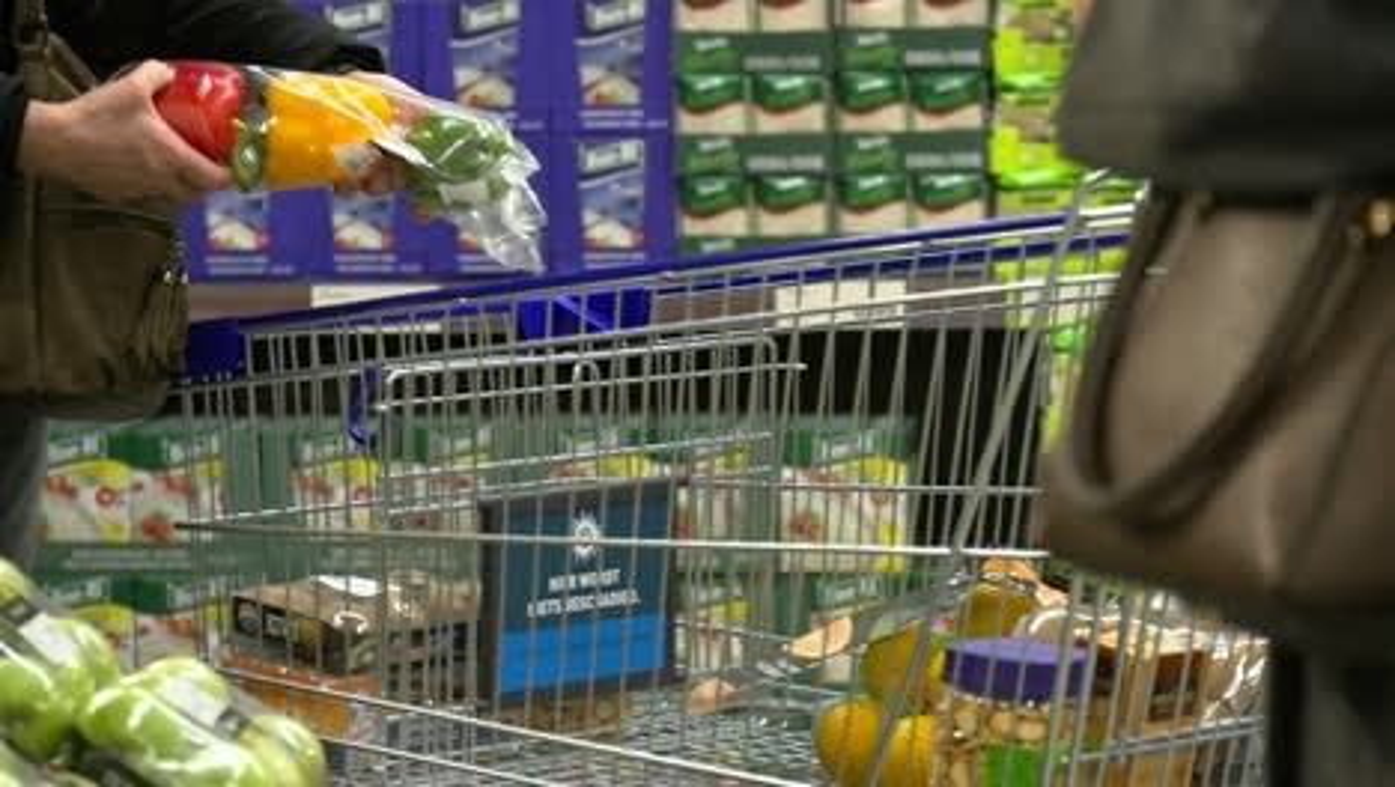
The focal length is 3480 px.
Input: Distance between the red bell pepper @ column 204, row 105 and the yellow bell pepper @ column 317, row 126 please
[meters]
Output: approximately 0.08 metres
Input: Give me the direct distance from the surface at column 162, row 251 to the surface at column 877, row 660. [meters]
Output: approximately 0.62 metres
Input: Straight-line distance, the surface at column 141, row 141 to the surface at column 1158, row 239? [meters]
Output: approximately 0.91 metres
Input: Estimate the distance between the camera and the yellow bell pepper @ column 317, row 126. [meters]
Output: approximately 2.39 metres
Input: How far does the surface at column 877, row 660 lie from the point of view of this shot? [meters]
Output: approximately 2.28 metres
Input: Work out how far the red bell pepper @ column 204, row 105 is from the camera's viewpoint. [meters]
Output: approximately 2.35 metres
Input: What's the z-distance of the surface at column 162, row 251 from the camera? [meters]
Output: approximately 2.50 metres
Input: i need the depth for the surface at column 141, row 141
[meters]
Output: approximately 2.33 metres
